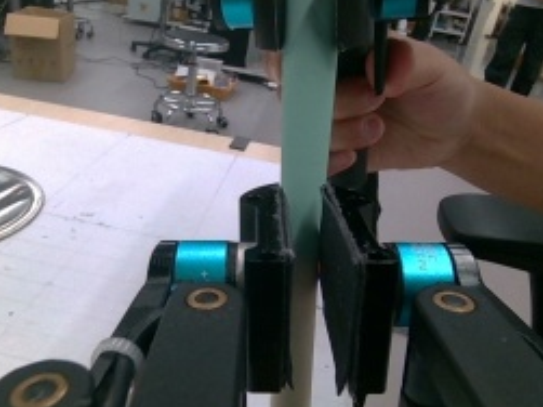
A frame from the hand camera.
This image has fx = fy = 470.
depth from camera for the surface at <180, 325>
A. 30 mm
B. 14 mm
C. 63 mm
C.

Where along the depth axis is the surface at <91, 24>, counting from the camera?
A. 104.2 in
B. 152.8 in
B.

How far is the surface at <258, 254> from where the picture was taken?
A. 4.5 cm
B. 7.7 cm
B.

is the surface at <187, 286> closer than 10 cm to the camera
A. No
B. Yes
B.

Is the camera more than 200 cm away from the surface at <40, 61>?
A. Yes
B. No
A.

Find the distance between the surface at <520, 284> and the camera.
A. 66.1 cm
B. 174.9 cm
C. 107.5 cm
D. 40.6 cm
D.

